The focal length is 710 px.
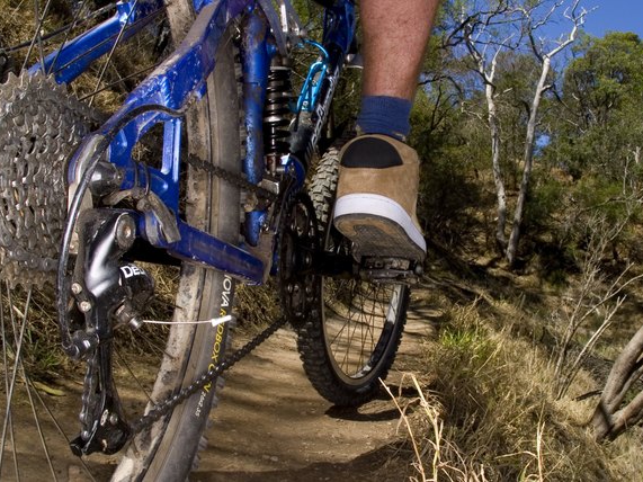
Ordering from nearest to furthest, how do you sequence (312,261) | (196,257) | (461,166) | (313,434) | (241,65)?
(196,257), (241,65), (312,261), (313,434), (461,166)

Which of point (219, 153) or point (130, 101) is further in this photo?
point (219, 153)

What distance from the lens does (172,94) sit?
1.40 metres

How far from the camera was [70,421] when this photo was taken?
2339 millimetres

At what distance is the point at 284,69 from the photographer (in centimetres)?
190

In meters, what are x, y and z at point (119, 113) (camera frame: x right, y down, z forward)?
(-0.36, -0.23, 1.31)

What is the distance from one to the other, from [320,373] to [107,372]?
1324mm

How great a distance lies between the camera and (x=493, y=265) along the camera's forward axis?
91.2ft

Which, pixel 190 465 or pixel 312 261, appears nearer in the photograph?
pixel 190 465

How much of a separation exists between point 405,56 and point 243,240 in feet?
2.07

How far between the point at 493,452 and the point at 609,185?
29.0 meters

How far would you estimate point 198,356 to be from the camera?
1572 mm

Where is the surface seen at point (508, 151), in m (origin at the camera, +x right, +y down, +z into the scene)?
(8.73, -4.19, 32.88)

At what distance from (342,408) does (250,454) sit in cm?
63

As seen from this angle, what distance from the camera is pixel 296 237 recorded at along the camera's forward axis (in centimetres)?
204

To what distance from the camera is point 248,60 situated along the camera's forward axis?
1753mm

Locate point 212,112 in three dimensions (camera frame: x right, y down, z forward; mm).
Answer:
(-244, -289, 1611)

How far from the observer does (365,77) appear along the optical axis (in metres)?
1.88

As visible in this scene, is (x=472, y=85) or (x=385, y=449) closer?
(x=385, y=449)

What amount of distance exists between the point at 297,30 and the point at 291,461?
4.39 ft

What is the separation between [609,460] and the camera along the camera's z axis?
16.2 feet

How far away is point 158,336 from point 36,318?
0.62m

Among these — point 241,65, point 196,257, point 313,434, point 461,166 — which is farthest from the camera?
point 461,166
